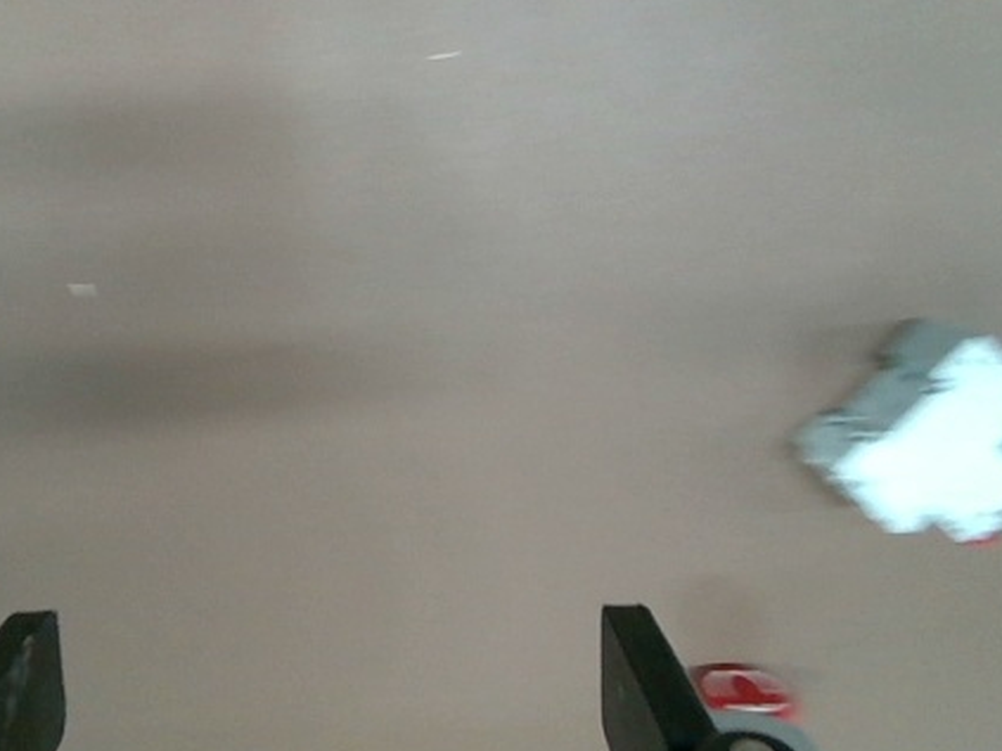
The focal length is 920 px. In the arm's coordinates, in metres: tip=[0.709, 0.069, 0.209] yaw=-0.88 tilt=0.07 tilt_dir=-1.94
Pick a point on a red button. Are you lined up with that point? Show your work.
Red button: at (737, 685)
Spot straight below the gripper: (341, 347)
Offset right in the image ≈ 0.169 m
Offset up in the image ≈ -0.154 m
Image right, in the arm's axes = (cos(yaw), sin(yaw)) = (cos(-0.88), sin(-0.88)) = (0.637, -0.771)
Image up, in the arm's axes = (-sin(yaw), cos(yaw)) = (0.771, 0.637)
Move = offset right × image right + offset up × image up = 0.169 × (0.637, -0.771) + (-0.154) × (0.771, 0.637) = (-0.011, -0.228) m
Target = tip + move = (0.709, 0.069) + (-0.011, -0.228) = (0.698, -0.159) m
Distance to move = √((-0.011)² + (-0.228)²) = 0.228 m
Lined up (within 0.02 m)? 0.228 ≥ 0.02, so no
